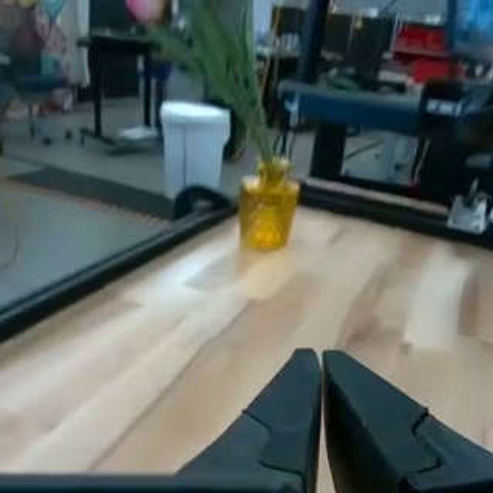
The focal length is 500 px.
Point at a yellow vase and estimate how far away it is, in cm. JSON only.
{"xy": [269, 190], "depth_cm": 59.3}
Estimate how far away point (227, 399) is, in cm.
34.9
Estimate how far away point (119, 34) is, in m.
4.734
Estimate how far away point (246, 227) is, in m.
0.615
